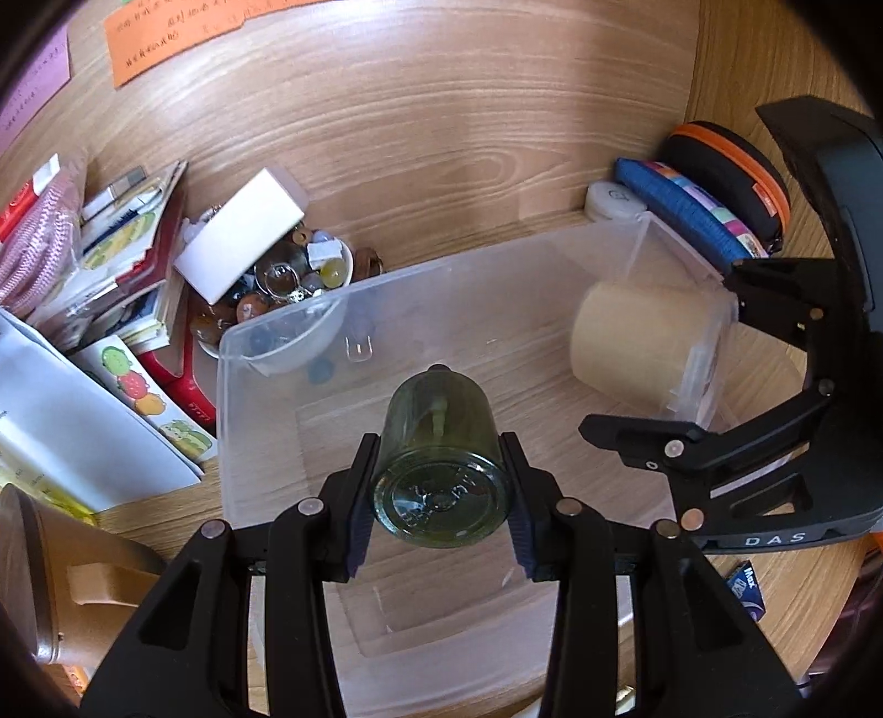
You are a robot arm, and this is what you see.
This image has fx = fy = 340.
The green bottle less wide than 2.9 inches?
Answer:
yes
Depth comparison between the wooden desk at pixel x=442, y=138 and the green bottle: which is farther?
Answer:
the wooden desk
